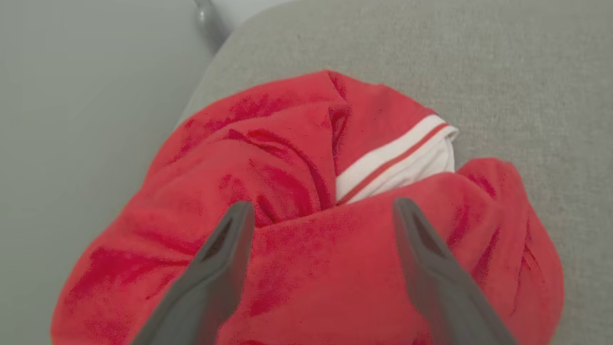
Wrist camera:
**What distance separates point (x=582, y=246) from the camera?**
15.7 centimetres

**For the log: distance between point (x=143, y=33) and point (x=582, y=246)?**
51.4 centimetres

**camera distance: point (x=232, y=196) less than point (x=45, y=13)?**
yep

**What's the camera's distance to point (x=299, y=155)?**
17.2 centimetres

**Please tell me the depth of point (x=572, y=9) as seen from the camera.**
24.6 centimetres

**Point (x=274, y=172) — depth?**
16.4 centimetres

**distance from camera to point (x=143, y=33)?**
47.2 centimetres

**What's the length of the vector from point (x=572, y=9) to point (x=232, y=196)?**
28.3 centimetres

